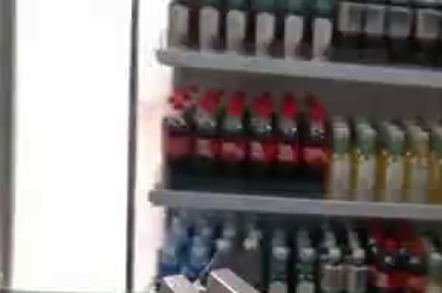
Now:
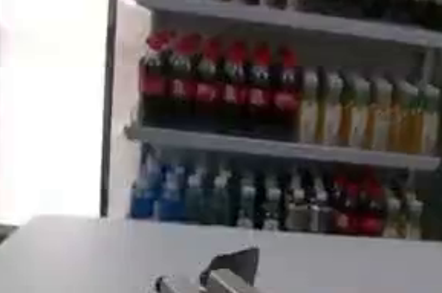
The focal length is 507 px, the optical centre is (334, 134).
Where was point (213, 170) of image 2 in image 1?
[242, 231]
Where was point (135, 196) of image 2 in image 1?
[161, 262]
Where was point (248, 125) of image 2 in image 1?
[277, 183]
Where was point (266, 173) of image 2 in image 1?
[298, 232]
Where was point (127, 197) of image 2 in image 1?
[153, 263]
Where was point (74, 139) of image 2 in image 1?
[97, 199]
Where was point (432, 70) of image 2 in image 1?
out of view
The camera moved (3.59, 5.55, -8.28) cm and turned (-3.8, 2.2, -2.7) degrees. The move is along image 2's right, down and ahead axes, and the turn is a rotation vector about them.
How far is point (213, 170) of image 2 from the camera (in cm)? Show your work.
Same point in image 1: (242, 231)
Lens distortion: small
Corrected for the turn = (242, 231) rotated by (3.8, -2.2, 2.7) degrees = (219, 192)
Shift in y = 192 - 170 = 22 px
Pixels from centre = 192 - 134 = 58 px
Depth = (focal length × move down - pixels from centre × move ahead) / shift = (507 × 5.55 - 58 × (-8.28)) / 22 = (2813.85 - (-480.24)) / 22 = 3294.09 / 22 = 149.7 cm
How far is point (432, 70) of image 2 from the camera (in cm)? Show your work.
Same point in image 1: out of view, so can't triangulate
Depth by eye ≈ 179.6 cm
